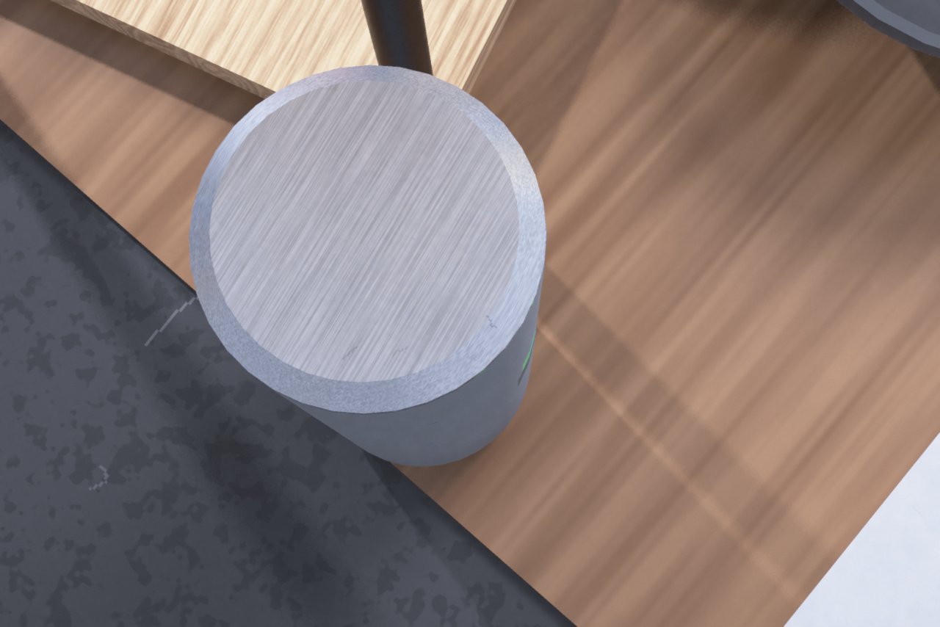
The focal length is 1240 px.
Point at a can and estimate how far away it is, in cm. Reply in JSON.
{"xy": [377, 259], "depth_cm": 17.9}
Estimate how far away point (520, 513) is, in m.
0.30
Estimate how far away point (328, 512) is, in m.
0.31
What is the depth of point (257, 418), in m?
0.31
